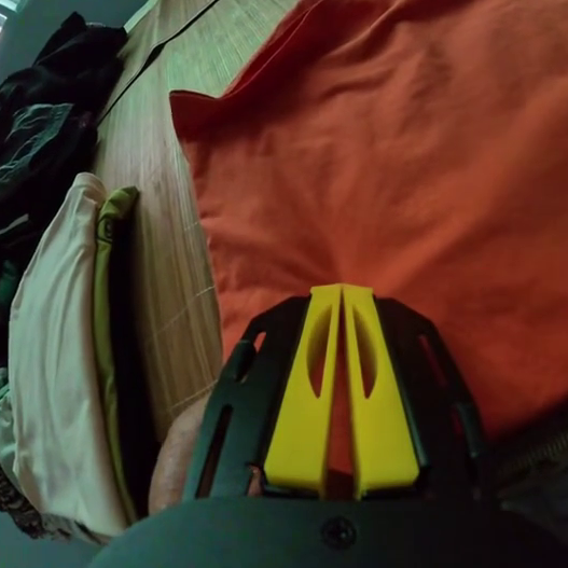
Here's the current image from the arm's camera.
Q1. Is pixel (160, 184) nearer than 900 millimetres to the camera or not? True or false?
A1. True

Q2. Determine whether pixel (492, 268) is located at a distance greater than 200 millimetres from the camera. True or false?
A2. False

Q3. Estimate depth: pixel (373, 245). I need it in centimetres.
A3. About 19.7 centimetres

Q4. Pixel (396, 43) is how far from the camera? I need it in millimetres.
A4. About 222 millimetres

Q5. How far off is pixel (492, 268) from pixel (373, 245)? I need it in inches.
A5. About 3.1 inches

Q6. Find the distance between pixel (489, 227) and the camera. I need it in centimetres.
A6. About 15.1 centimetres

